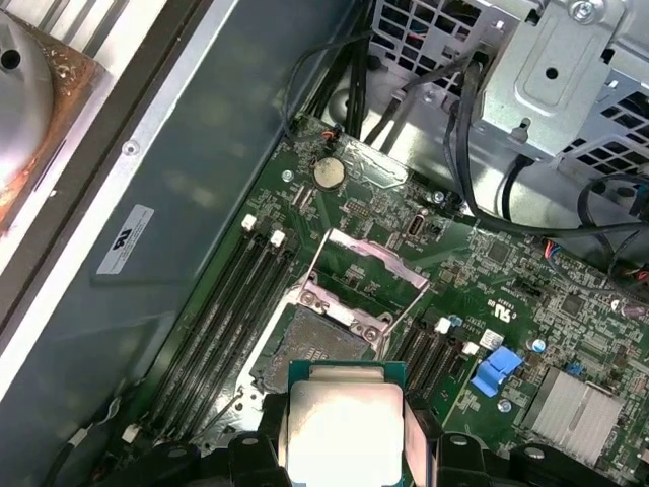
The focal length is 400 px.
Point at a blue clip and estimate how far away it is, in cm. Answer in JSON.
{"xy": [501, 364], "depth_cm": 25.4}
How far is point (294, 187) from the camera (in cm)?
26.8
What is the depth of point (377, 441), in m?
0.15
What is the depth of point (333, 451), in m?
0.15
